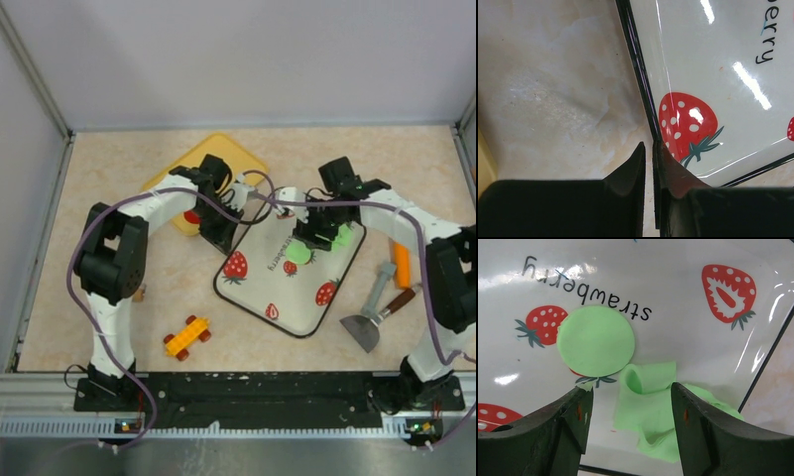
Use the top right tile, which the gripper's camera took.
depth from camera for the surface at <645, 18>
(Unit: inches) Approximately 4.9 in.
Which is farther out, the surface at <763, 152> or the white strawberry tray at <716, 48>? The surface at <763, 152>.
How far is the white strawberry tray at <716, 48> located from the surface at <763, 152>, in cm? Approximately 14.3 cm.
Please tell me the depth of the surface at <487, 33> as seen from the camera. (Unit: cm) Approximately 11.2 cm.
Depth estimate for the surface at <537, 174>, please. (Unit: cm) Approximately 16.7 cm.
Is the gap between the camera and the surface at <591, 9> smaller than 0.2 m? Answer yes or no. Yes.
